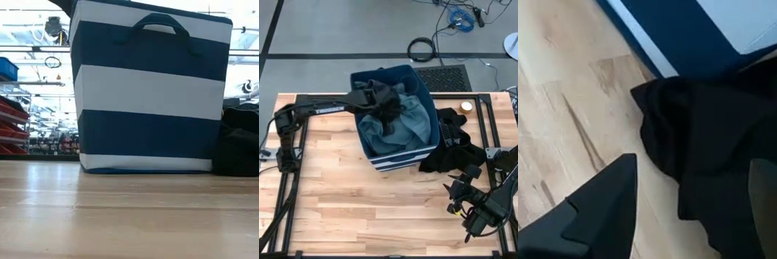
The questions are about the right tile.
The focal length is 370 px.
> So which is further, the surface at (625,144) or the surface at (716,217)?
surface at (625,144)
> Camera-to-surface at (578,110) range, in centimetres? Leave out the unit.
26.7
> Find out if the surface at (668,44) is farther than 10cm from the camera
Yes.
> Give an estimate of the distance between the surface at (668,44) and the surface at (716,217). Give it in centimetres. Leave out the unit.
13.1
